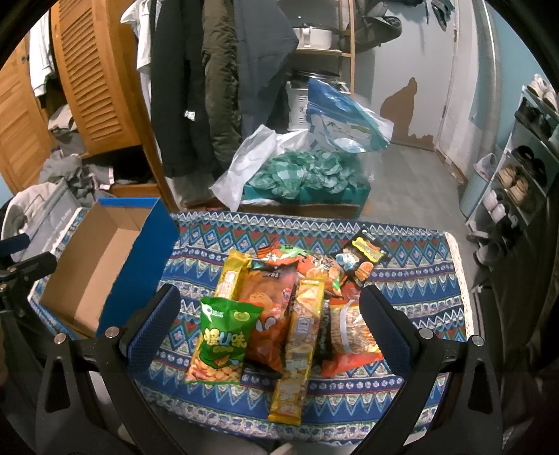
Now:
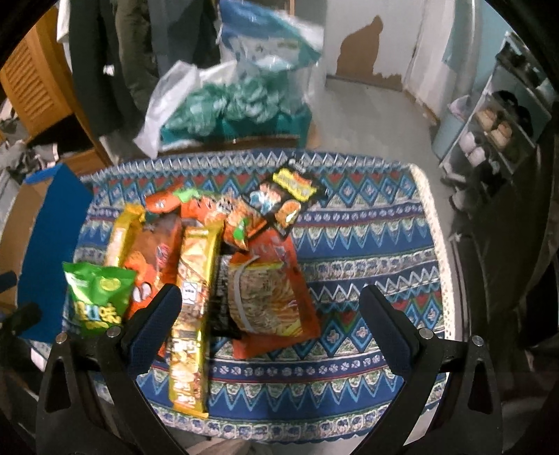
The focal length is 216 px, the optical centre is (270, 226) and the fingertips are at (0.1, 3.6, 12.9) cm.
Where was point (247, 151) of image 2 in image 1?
[328, 218]
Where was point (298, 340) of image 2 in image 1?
[368, 362]
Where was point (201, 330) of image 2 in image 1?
[312, 352]
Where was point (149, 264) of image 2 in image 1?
[274, 303]
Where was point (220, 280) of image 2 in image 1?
[322, 317]
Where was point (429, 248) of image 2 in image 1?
[457, 295]
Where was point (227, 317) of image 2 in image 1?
[325, 343]
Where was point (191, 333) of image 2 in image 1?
[303, 355]
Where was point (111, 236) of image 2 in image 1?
[221, 276]
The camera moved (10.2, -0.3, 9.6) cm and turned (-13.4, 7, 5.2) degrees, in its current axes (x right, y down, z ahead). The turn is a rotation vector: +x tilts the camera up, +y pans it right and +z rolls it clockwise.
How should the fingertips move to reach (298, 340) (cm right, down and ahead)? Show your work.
In image 1: (368, 362)
Lens distortion: too large to triangulate
Depth by eye ≈ 22.1 cm
Right of the camera ≈ 3.1 cm
Down from the camera ≈ 13.0 cm
From the fingertips = (right, down, depth) - fingertips = (3.1, 13.0, 22.1) - (0.1, 3.6, 12.9) = (3.0, 9.4, 9.2) cm
Between the fingers? no
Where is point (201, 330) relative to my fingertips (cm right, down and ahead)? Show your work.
In image 1: (312, 352)
Lens distortion: too large to triangulate
Depth by eye ≈ 18.6 cm
Right of the camera ≈ -6.8 cm
Down from the camera ≈ 10.1 cm
From the fingertips = (right, down, depth) - fingertips = (-6.8, 10.1, 18.6) - (0.1, 3.6, 12.9) = (-6.9, 6.5, 5.7) cm
Between the fingers? no
